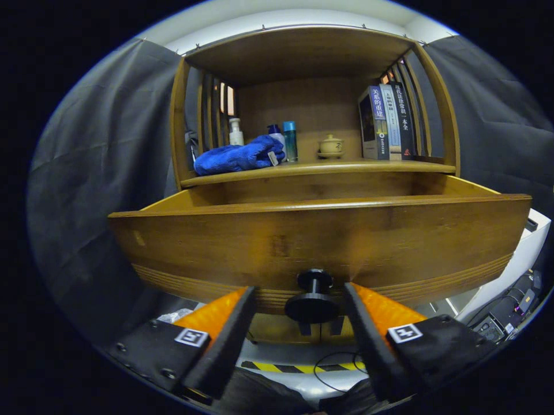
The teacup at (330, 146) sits 53.1 centimetres from the camera.
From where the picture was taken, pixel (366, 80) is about 49.6 centimetres away.
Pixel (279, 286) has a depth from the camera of 15.5 centimetres.
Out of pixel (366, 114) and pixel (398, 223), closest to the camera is pixel (398, 223).
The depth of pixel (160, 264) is 18.6 centimetres.
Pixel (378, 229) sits 11.9 centimetres from the camera.
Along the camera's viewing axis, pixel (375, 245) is 12.3 centimetres out.
